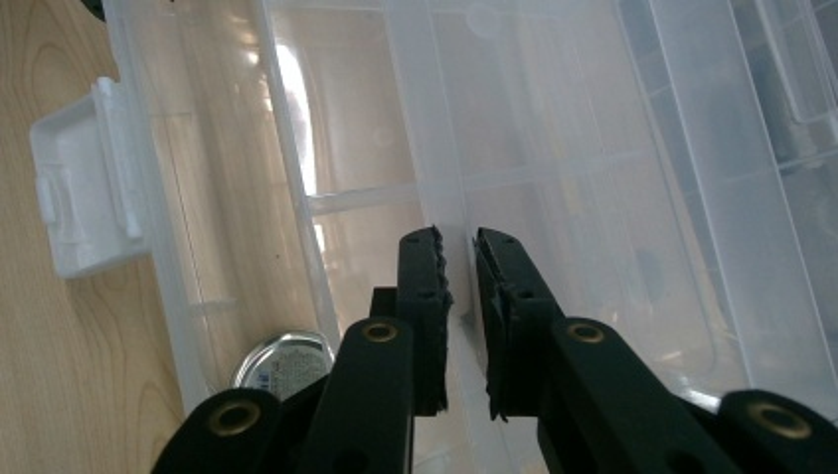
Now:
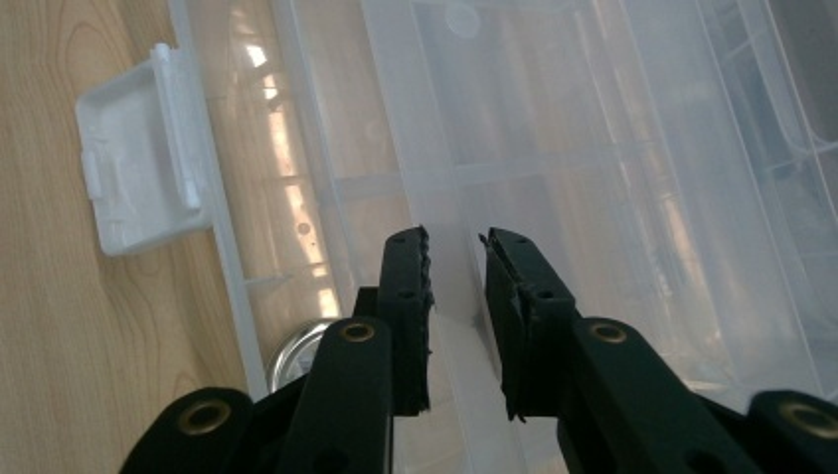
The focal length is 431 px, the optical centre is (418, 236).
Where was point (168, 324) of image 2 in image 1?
[135, 336]
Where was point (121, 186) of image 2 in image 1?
[75, 211]
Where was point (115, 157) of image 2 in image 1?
[70, 182]
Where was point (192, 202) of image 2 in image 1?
[133, 231]
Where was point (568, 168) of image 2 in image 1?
[508, 190]
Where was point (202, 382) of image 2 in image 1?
[167, 391]
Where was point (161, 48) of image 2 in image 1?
[102, 82]
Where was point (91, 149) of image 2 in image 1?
[45, 175]
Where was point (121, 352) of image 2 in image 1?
[88, 364]
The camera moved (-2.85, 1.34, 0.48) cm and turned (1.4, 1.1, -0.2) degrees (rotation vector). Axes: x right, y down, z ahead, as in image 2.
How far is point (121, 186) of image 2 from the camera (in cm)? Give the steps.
In image 1: (75, 211)
Lens distortion: small
With the camera's turn undone = (75, 211) rotated by (-1.4, -1.1, 0.2) degrees = (62, 220)
Parallax in x = 62 - 121 = -59 px
Pixels from centre = 62 - 418 = -356 px
Depth = (focal length * move right - pixels from centre * move ahead) / parallax = (431 * (-2.85) - (-356) * 0.48) / (-59) = (-1228.35 - (-170.88)) / (-59) = -1057.47 / (-59) = 17.9 cm
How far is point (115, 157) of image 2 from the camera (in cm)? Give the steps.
In image 1: (70, 182)
Lens distortion: small
With the camera's turn undone = (70, 182) rotated by (-1.4, -1.1, 0.2) degrees = (57, 191)
Parallax in x = 57 - 115 = -58 px
Pixels from centre = 57 - 418 = -361 px
Depth = (focal length * move right - pixels from centre * move ahead) / parallax = (431 * (-2.85) - (-361) * 0.48) / (-58) = (-1228.35 - (-173.28)) / (-58) = -1055.07 / (-58) = 18.2 cm
